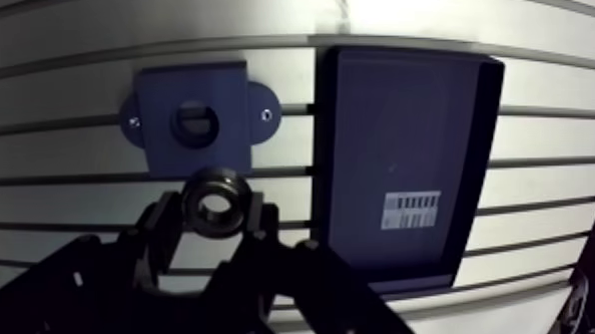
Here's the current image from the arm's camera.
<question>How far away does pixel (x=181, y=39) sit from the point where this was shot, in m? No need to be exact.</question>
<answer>It's 0.25 m away.</answer>
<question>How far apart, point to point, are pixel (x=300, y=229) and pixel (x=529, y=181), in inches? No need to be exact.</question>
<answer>Looks like 9 in.</answer>
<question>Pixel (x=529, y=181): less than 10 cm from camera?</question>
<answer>No</answer>
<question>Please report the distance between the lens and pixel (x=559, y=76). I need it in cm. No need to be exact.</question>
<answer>Roughly 28 cm from the viewpoint.</answer>
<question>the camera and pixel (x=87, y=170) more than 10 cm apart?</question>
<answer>Yes</answer>
